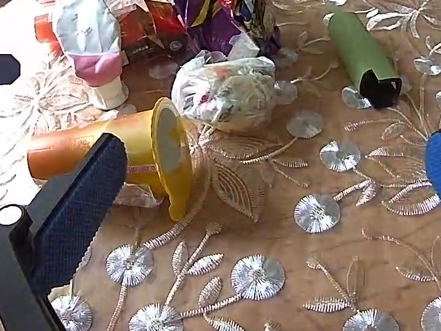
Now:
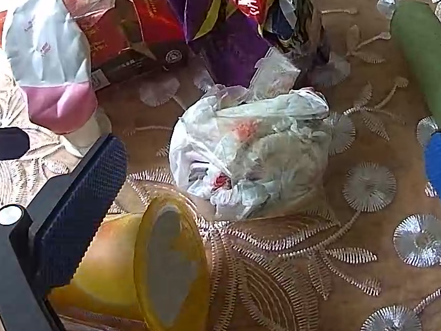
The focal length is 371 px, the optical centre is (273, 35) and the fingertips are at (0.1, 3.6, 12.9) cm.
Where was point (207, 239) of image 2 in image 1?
[193, 151]
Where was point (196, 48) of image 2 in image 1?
[191, 34]
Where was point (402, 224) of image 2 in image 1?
[327, 146]
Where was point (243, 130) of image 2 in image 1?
[219, 71]
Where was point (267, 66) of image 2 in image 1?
[238, 45]
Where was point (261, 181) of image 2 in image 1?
[228, 97]
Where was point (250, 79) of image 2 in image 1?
[226, 53]
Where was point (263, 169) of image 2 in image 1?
[230, 92]
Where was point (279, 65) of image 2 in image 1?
[246, 44]
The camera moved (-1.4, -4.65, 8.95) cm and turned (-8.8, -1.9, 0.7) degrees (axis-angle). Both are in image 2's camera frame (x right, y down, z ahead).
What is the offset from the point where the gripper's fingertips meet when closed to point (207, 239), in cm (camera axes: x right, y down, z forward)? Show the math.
Match in image 1: (193, 151)
Lens distortion: too large to triangulate
Estimated depth ≈ 13.6 cm
Right of the camera ≈ -2.8 cm
Down from the camera ≈ 8.5 cm
From the fingertips = (right, down, depth) - fingertips = (-2.8, 8.5, 13.6) - (0.1, 3.6, 12.9) = (-2.9, 4.9, 0.7) cm
Is that point where the fingertips would close? no
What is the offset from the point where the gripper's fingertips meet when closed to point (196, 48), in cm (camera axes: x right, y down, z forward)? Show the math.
Match in image 1: (191, 34)
Lens distortion: small
Corrected for the turn = (191, 34) rotated by (8.8, 1.9, -0.7) degrees = (203, -22)
Parallax in y = -22 - 48 = -70 px
Pixels from centre = -22 - 35 = -57 px
Depth = (focal length * move down - pixels from centre * move ahead) / parallax = (371 * (-4.65) - (-57) * 8.95) / (-70) = (-1725.15 - (-510.15)) / (-70) = -1215 / (-70) = 17.4 cm
Right of the camera = (x - centre x) * depth / focal length = (196 - 273) * 17.4 / 371 = -3.6 cm
Down from the camera = (y - centre y) * depth / focal length = (48 - 35) * 17.4 / 371 = 0.6 cm
From the fingertips = (right, down, depth) - fingertips = (-3.6, 0.6, 17.4) - (0.1, 3.6, 12.9) = (-3.7, -3.0, 4.5) cm
Is that point where the fingertips would close? no
